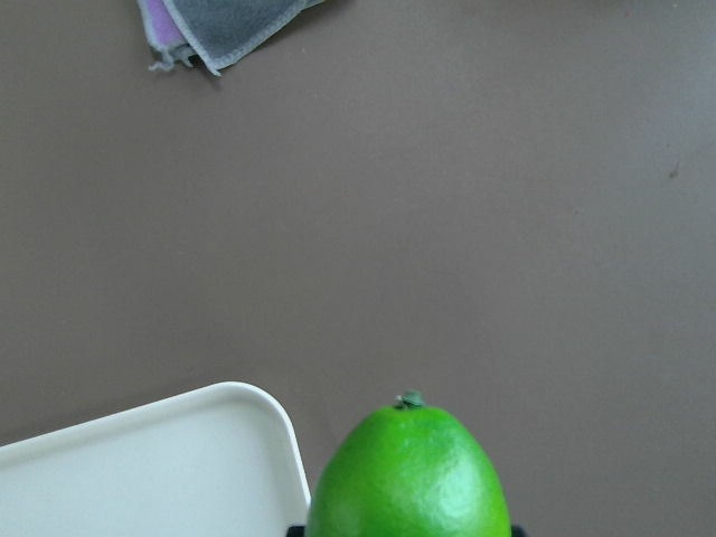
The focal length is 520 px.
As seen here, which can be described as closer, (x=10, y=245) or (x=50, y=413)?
(x=50, y=413)

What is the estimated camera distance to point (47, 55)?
331 millimetres

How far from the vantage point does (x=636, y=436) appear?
10.15 inches

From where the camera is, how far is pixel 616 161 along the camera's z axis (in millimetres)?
282

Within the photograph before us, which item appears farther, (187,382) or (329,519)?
(187,382)

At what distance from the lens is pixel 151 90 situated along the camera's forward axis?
1.046 ft

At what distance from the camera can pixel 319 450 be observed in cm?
27.3

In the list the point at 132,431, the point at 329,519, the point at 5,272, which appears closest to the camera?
the point at 329,519

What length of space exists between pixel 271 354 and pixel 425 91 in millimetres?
174

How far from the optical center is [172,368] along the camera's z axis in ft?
0.946

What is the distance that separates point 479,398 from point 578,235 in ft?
0.336

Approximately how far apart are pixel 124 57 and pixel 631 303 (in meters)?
0.331

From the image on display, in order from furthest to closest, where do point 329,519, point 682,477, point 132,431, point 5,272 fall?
point 5,272
point 132,431
point 682,477
point 329,519

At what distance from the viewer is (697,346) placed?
0.860 ft

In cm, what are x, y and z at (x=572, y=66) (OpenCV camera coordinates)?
(12.1, -11.4, 29.4)

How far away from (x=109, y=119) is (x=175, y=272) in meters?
0.108

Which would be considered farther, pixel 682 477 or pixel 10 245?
pixel 10 245

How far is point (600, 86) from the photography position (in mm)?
291

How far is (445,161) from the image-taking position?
0.292 m

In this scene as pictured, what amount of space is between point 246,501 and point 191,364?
7.9 centimetres

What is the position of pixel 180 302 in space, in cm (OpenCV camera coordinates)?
(-10.2, 2.0, 29.5)

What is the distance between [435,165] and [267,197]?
9.8 cm

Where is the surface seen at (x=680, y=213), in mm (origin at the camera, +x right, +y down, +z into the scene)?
(171, -29, 274)
